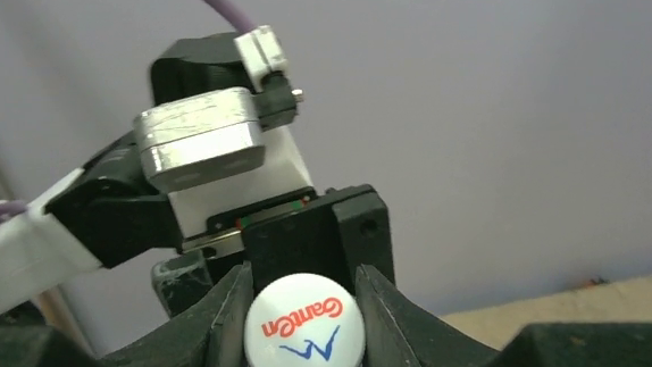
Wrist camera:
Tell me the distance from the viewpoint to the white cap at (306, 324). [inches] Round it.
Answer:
4 inches
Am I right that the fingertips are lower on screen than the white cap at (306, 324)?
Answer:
no
